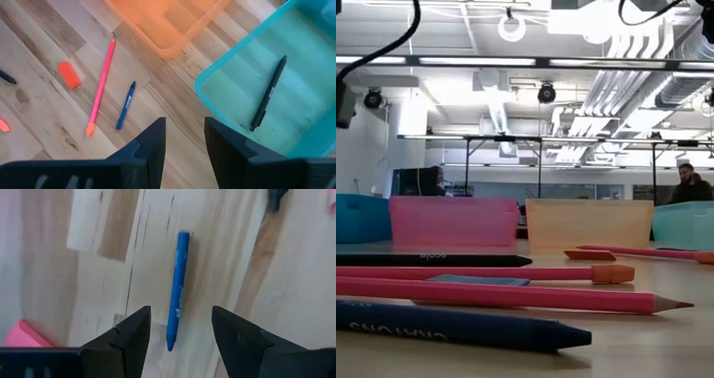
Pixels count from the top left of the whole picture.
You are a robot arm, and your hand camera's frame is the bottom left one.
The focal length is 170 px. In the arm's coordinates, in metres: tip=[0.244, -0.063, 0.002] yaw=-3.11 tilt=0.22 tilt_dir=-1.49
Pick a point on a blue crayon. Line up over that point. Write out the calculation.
Blue crayon: pixel (178, 283)
Spot straight below the gripper: (183, 308)
Offset right in the image ~ -0.003 m
Offset up in the image ~ 0.018 m
Image right, in the arm's axes = (cos(yaw), sin(yaw)) = (cos(-3.11), sin(-3.11)) = (-1.000, -0.032)
Image up, in the arm's axes = (-sin(yaw), cos(yaw)) = (0.032, -1.000)
Move = offset right * image right + offset up * image up = -0.003 * (-1.000, -0.032) + 0.018 * (0.032, -1.000) = (0.004, -0.018) m
Goal = tip + move = (0.244, -0.063) + (0.004, -0.018) = (0.248, -0.081) m
Distance to move = sqrt(0.004**2 + (-0.018)**2) = 0.018 m
Already lined up (within 0.02 m)? 0.018 < 0.02, so yes
